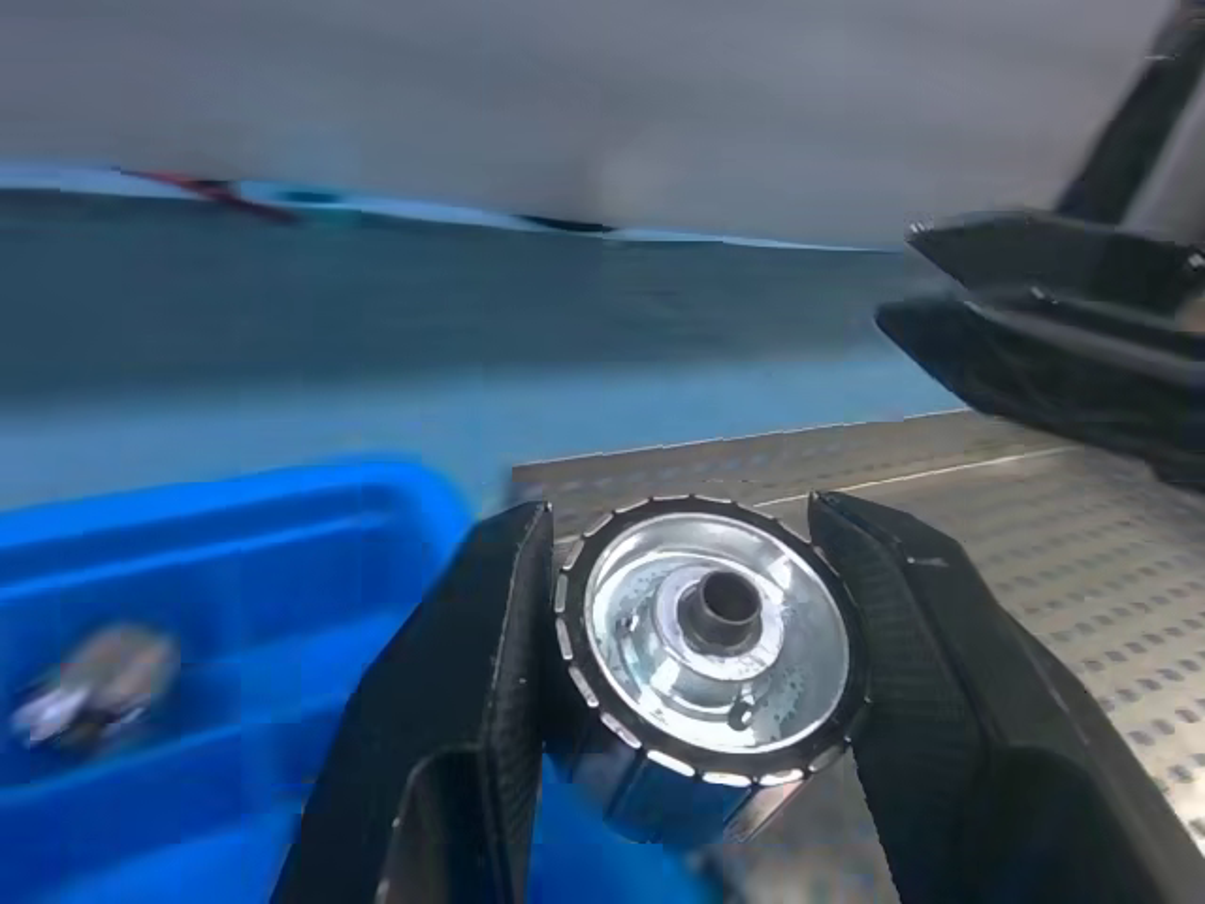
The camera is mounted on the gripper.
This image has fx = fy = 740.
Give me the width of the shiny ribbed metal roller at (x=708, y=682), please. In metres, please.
0.034 m
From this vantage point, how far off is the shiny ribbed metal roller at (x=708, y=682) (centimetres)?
8.0 cm
